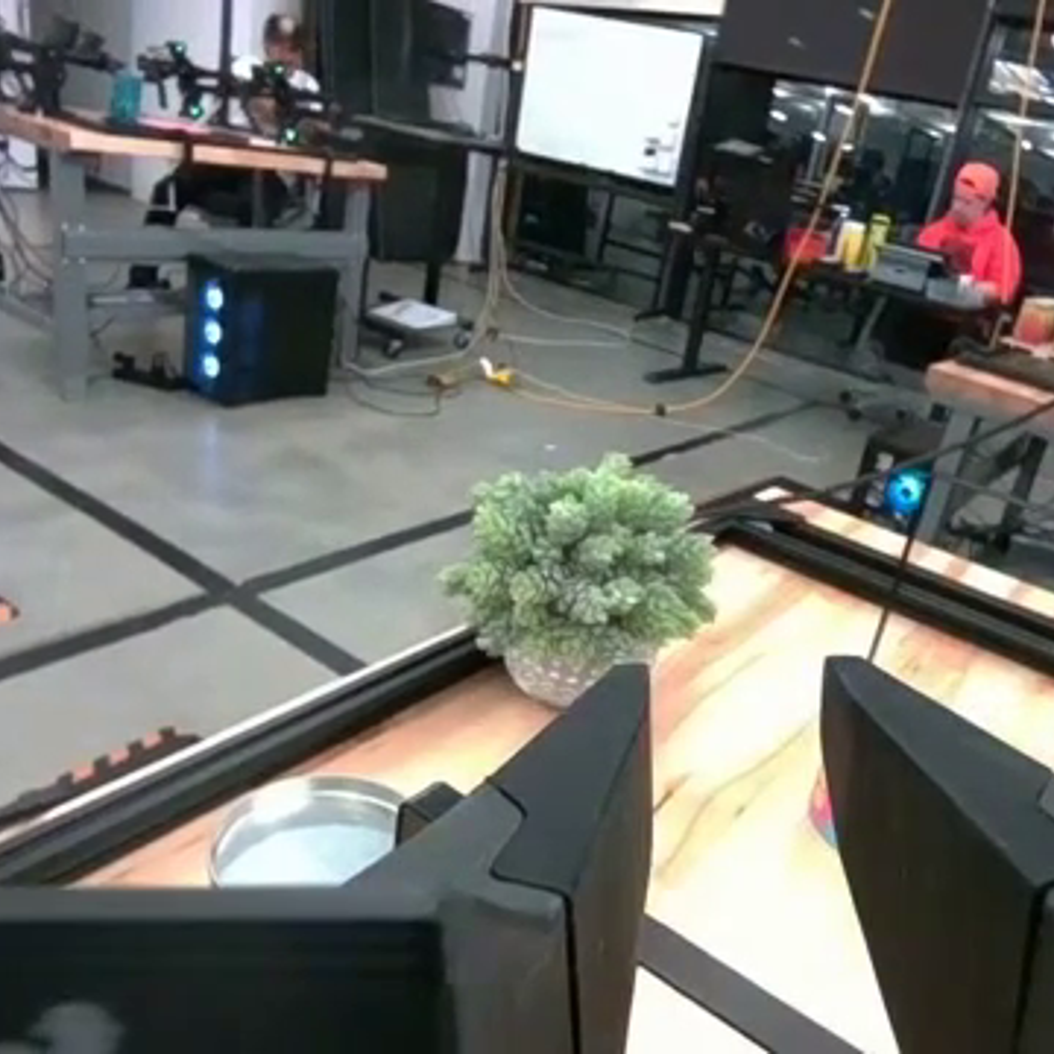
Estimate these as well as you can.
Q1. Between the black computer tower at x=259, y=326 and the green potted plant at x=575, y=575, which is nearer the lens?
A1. the green potted plant

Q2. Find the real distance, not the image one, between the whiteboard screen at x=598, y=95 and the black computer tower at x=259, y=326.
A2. roughly 60.8 inches

